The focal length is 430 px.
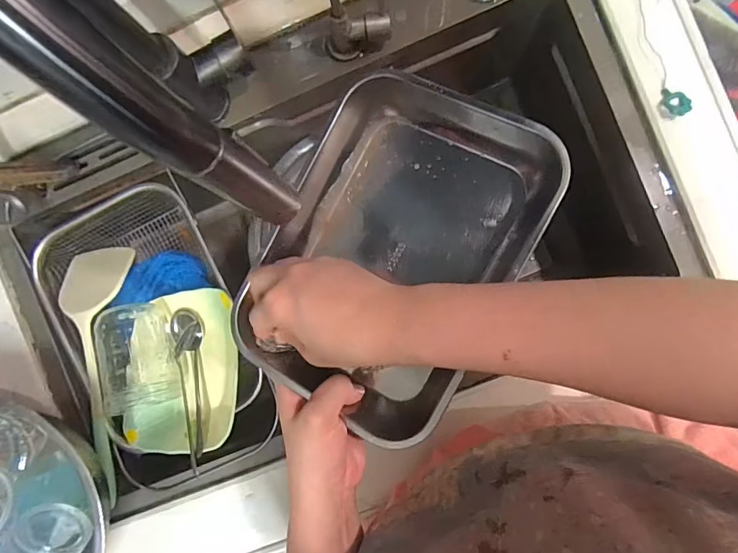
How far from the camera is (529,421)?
1.128 feet

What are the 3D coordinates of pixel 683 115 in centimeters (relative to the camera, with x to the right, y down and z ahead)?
(32.5, -16.7, 43.4)

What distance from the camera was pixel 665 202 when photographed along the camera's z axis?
454 mm

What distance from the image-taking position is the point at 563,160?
0.29 metres

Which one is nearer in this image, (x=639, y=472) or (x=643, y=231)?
(x=639, y=472)

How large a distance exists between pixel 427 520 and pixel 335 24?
0.46 meters

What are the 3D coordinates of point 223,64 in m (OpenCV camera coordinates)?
(-0.147, -0.213, 0.431)

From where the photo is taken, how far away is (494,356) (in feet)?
0.77

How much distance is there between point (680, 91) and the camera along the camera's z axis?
43.7 cm

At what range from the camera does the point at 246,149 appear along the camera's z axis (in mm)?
226

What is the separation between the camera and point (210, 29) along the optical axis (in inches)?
19.96

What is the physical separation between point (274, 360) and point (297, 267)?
9.8 cm

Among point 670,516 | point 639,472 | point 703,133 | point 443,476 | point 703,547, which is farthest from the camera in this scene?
point 703,133

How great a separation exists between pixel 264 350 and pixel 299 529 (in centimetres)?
13.4

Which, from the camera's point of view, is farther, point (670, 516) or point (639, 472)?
point (639, 472)

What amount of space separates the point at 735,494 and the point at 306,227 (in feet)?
1.04

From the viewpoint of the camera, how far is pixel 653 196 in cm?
45.7

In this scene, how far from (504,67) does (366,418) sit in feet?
1.90

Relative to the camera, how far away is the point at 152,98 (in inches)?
6.59

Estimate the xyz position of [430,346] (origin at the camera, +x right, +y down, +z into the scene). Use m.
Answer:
(0.037, 0.042, 0.253)

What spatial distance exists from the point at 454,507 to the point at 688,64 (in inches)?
19.39

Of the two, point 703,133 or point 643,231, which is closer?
point 703,133

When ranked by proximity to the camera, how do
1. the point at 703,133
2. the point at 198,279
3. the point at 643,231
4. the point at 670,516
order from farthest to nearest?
the point at 198,279 > the point at 643,231 > the point at 703,133 > the point at 670,516
